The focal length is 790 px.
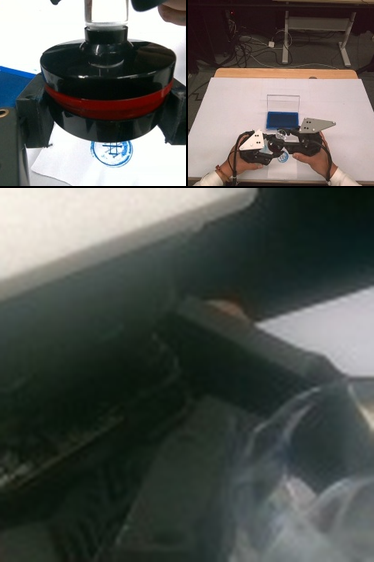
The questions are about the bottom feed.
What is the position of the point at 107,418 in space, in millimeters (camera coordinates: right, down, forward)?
(-15, 9, 154)

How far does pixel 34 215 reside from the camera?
11.6 centimetres

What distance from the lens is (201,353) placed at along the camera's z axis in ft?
0.555

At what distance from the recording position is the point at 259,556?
0.080 metres

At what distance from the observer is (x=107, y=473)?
15.9 centimetres

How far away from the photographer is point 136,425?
0.157 m

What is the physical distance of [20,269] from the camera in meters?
0.112

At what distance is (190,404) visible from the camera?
6.53 inches

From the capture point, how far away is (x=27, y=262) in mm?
112

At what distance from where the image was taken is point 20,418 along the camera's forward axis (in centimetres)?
15.5

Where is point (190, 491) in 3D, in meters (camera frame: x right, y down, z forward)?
(0.001, 0.013, 0.085)
